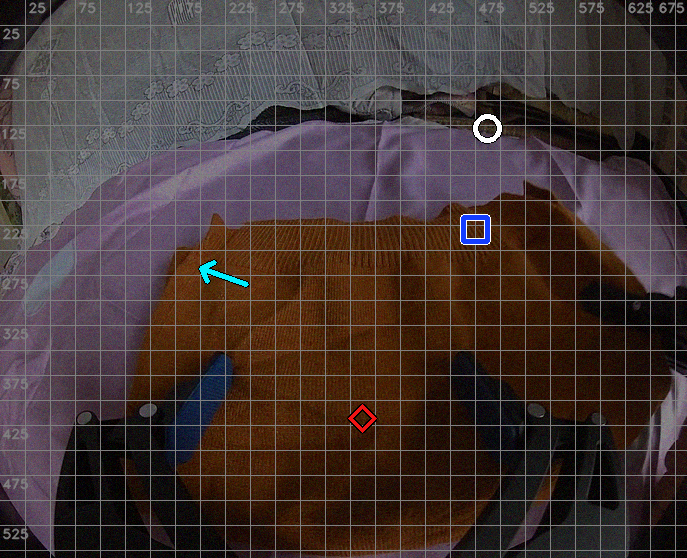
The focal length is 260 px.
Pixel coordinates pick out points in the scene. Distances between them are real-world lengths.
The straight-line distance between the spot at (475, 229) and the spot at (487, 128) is 40.0 cm.
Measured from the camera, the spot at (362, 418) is 9.4 cm away.
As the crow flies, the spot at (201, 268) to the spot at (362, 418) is 13.1 cm.
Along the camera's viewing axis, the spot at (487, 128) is 39.0 cm out.
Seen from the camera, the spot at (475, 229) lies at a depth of 15.6 cm.
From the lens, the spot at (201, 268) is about 15.3 cm away.
